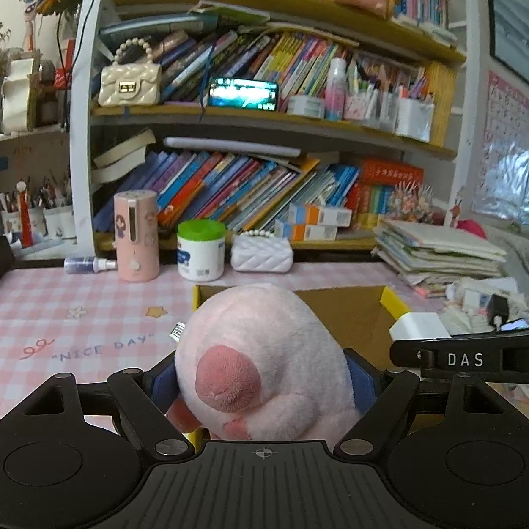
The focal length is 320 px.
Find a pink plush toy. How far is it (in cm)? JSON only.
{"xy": [260, 369], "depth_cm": 10.4}
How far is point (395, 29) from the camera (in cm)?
55.3
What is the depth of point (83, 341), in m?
0.408
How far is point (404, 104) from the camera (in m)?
0.631
